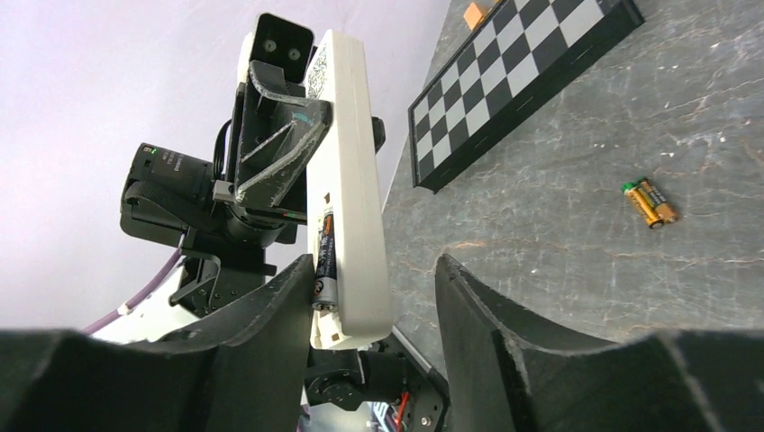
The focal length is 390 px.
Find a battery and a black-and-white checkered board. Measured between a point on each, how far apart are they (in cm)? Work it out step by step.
Battery: at (653, 220), depth ≈ 28.6 cm
Black-and-white checkered board: at (532, 31), depth ≈ 41.6 cm
Gap in the image plane ≈ 20.7 cm
Depth gap = 41.6 - 28.6 = 13.0 cm
Total distance = √(gap in the image plane² + depth gap²) = √(20.7² + 13.0²) = 24.4 cm
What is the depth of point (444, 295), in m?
0.125
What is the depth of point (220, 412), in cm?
6.1
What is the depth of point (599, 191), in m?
0.341
